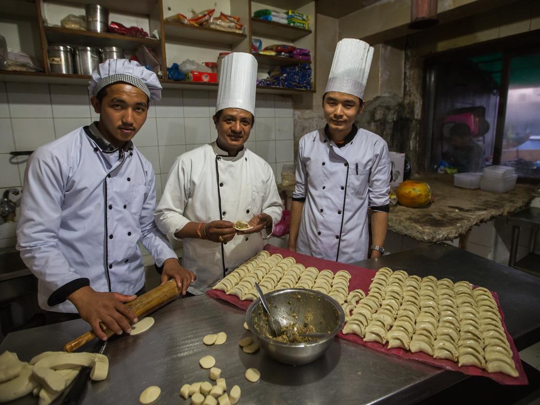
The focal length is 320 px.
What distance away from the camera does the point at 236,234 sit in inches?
76.1

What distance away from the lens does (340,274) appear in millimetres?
1645

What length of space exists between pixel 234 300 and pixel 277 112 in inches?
118

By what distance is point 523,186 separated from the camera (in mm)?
3495

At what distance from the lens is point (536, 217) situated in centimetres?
287

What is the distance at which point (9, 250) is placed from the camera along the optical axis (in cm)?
271

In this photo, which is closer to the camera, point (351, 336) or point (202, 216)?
point (351, 336)

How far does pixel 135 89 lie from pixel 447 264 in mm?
1877

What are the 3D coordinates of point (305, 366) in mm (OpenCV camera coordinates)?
(117, 537, 1057)

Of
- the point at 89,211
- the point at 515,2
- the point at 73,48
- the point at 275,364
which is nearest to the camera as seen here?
the point at 275,364

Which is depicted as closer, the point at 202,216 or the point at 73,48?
the point at 202,216

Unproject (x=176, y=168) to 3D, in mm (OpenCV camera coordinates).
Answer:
(-550, -201, 1936)

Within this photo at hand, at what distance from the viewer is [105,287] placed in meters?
1.62

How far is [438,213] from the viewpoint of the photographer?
9.05 feet

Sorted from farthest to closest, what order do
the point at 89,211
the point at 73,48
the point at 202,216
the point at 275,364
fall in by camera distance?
the point at 73,48
the point at 202,216
the point at 89,211
the point at 275,364

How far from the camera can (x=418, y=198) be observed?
2933 mm

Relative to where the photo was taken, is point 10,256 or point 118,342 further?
point 10,256

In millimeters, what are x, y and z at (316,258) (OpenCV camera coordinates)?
(270, 323, 1845)

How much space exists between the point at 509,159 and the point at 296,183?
9.17 feet

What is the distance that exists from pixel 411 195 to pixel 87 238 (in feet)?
8.51

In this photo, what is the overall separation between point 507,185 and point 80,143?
3844 mm

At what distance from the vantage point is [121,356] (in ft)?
3.67

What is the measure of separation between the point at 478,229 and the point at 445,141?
4.99 feet
